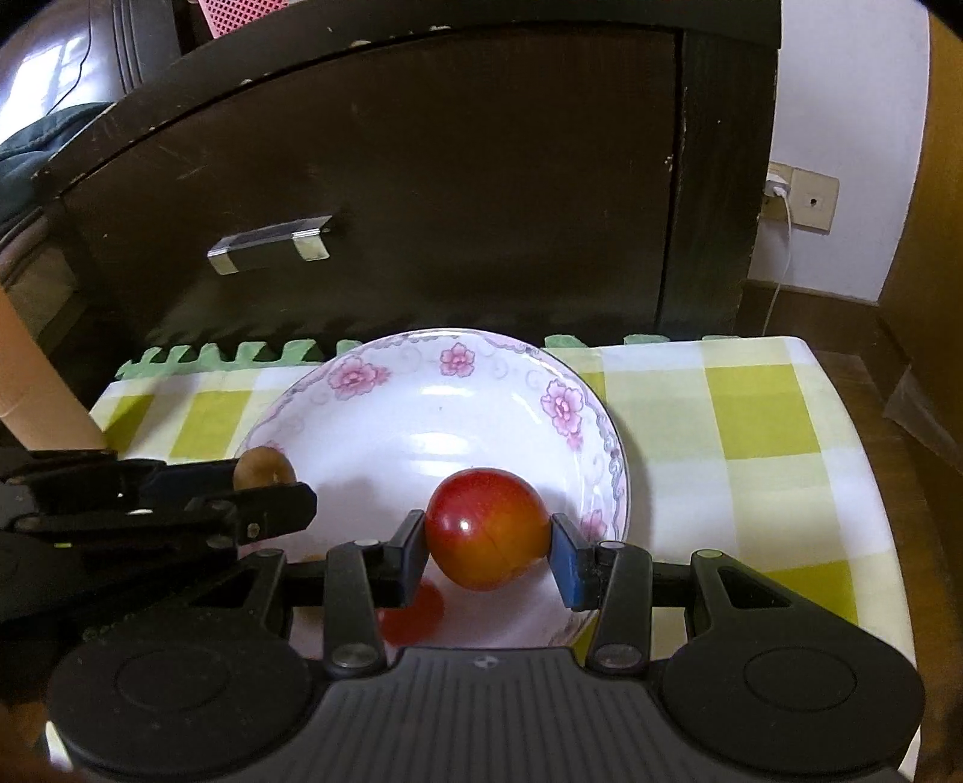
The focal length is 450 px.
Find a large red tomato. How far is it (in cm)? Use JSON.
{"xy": [486, 526], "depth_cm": 12.5}
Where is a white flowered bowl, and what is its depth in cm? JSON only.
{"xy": [409, 409], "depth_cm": 23.1}
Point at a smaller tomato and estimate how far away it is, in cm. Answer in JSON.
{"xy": [406, 626], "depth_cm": 14.9}
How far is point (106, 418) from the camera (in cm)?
28.8
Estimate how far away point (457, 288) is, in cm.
25.1
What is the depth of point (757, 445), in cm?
19.1
